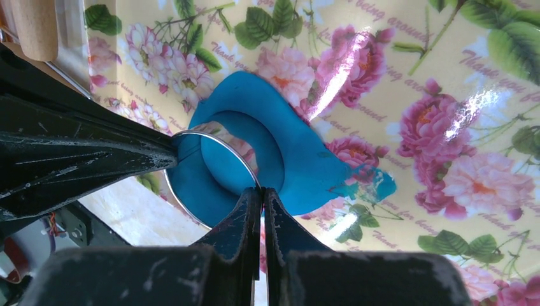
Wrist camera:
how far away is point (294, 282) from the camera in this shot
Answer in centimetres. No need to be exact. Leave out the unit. 3
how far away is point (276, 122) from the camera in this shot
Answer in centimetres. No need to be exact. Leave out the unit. 16
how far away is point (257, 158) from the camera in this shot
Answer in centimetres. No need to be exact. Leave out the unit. 15
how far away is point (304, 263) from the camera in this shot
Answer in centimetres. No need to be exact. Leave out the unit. 3
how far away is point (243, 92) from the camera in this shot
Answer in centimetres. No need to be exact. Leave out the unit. 16
